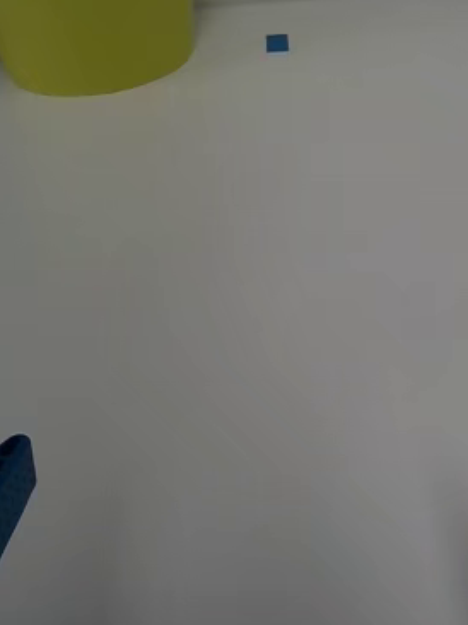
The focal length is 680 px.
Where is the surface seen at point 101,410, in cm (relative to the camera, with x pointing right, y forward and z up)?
(-5.4, 28.3, -4.0)

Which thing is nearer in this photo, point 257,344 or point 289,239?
point 257,344

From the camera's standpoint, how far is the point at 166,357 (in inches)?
11.92

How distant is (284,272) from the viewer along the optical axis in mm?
336

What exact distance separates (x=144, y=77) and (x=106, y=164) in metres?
0.117

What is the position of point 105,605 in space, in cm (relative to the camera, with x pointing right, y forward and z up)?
(-4.1, 22.5, -9.4)

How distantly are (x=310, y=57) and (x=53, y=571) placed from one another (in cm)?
42.3

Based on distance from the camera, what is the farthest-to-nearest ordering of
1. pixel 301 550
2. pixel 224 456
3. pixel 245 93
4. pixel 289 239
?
pixel 245 93 > pixel 289 239 > pixel 224 456 > pixel 301 550

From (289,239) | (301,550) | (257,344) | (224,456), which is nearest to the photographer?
(301,550)

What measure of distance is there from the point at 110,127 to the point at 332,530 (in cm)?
33.0

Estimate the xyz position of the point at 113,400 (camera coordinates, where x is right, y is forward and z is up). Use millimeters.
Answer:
(-50, 286, -36)

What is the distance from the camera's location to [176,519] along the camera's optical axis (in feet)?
0.796

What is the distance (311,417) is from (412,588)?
7.5 cm

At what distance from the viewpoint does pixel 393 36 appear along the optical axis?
0.537 metres

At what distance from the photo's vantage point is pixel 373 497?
0.782 ft

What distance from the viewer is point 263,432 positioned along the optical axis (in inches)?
10.46

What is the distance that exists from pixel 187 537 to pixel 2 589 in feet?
0.203

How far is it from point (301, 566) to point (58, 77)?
0.402 meters

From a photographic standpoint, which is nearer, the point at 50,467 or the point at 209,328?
the point at 50,467

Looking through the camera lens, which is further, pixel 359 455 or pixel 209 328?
pixel 209 328

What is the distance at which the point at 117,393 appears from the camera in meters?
0.289

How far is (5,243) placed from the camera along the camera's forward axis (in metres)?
0.376

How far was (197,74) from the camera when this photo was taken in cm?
51.5
